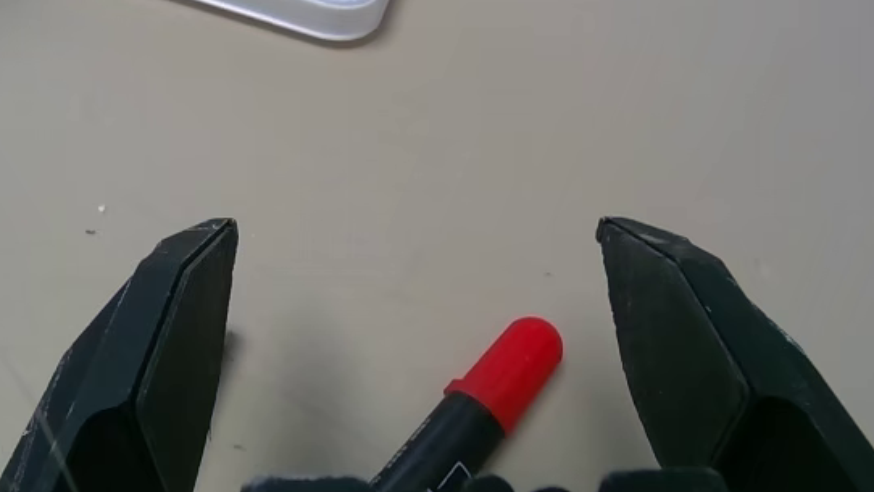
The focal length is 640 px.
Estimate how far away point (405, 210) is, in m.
0.191
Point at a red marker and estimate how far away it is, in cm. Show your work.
Pixel: (507, 375)
Edge pixels: (443, 396), (498, 441)
Apparent size = sqrt((498 - 443)^2 + (441 - 396)^2) = 71 px
True size: about 1.6 cm
Distance = focal length * true size / apparent size = 640 * 1.6 / 71 = 14.4 cm
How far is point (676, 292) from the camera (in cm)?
9.2
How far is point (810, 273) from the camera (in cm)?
19.8
